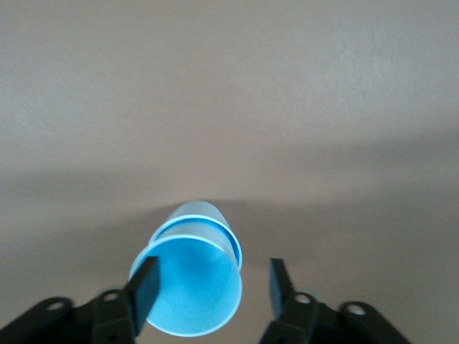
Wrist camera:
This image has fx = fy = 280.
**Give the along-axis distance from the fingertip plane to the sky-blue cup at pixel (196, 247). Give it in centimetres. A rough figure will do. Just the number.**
10

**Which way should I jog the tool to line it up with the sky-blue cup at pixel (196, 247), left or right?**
left

